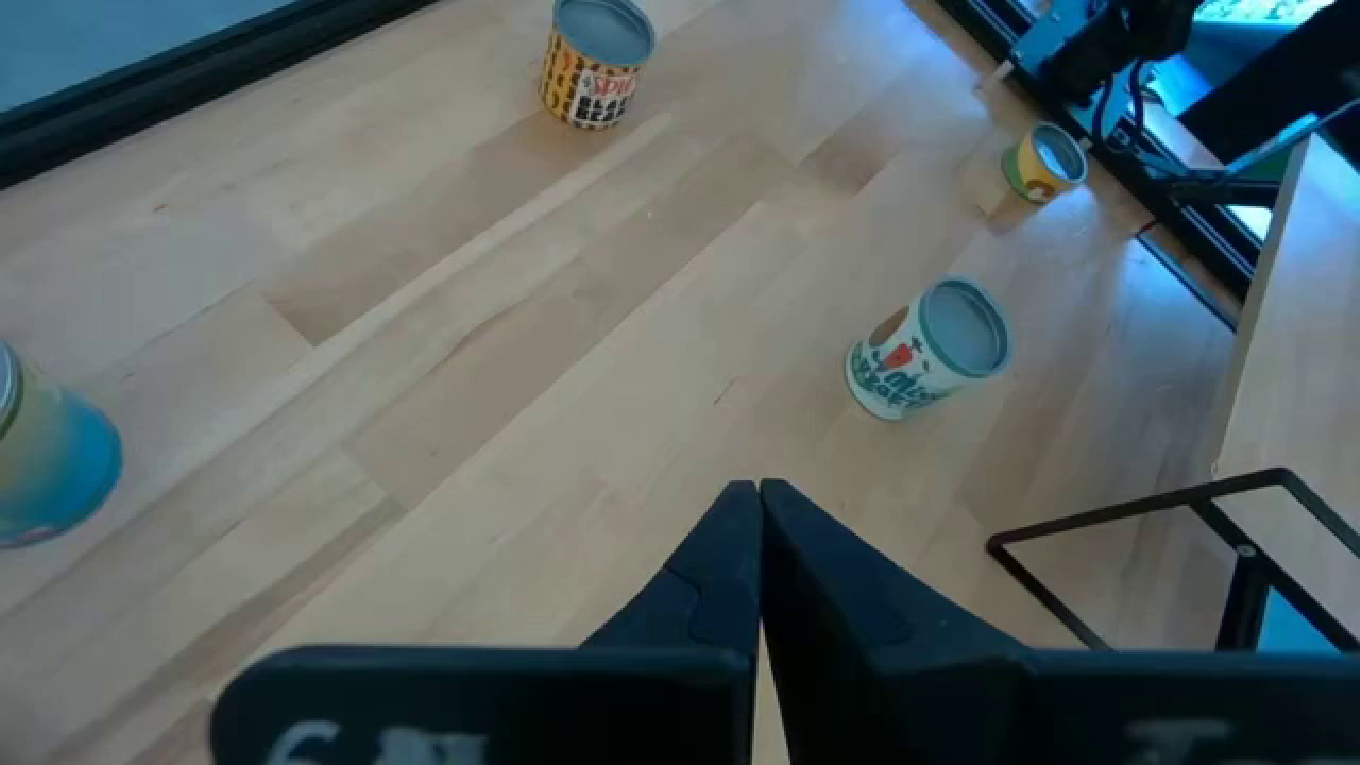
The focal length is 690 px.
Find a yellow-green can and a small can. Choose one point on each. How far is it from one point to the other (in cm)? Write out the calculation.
Yellow-green can: at (1046, 168), depth ≈ 59.0 cm
Small can: at (938, 347), depth ≈ 39.9 cm
Offset across the image ≈ 23.4 cm
Depth offset = 59.0 − 39.9 = 19.1 cm
Straight-line distance = √(offset across the image² + depth offset²) = √(23.4² + 19.1²) = 30.2 cm
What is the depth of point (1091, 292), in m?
0.60
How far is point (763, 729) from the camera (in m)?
0.36
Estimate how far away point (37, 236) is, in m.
0.32
